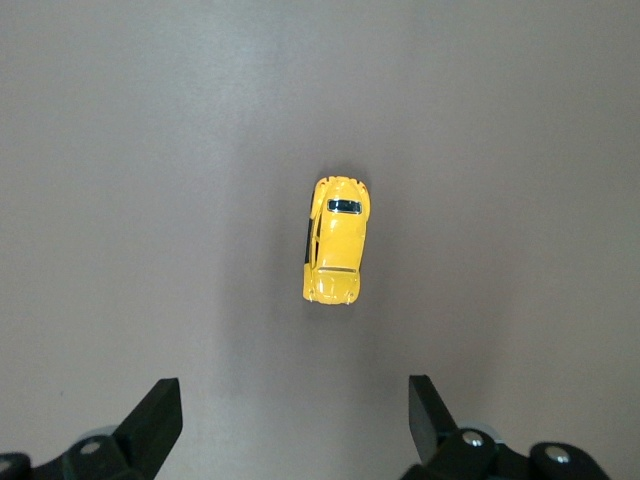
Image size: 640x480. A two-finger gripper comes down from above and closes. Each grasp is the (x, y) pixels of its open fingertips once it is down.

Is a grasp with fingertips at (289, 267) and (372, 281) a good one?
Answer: Yes

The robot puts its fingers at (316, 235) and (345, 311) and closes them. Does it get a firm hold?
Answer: No

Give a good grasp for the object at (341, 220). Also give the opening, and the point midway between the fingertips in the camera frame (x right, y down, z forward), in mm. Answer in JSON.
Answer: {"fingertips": [[297, 238], [372, 243]], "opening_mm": 63, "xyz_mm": [11, 0, 322]}

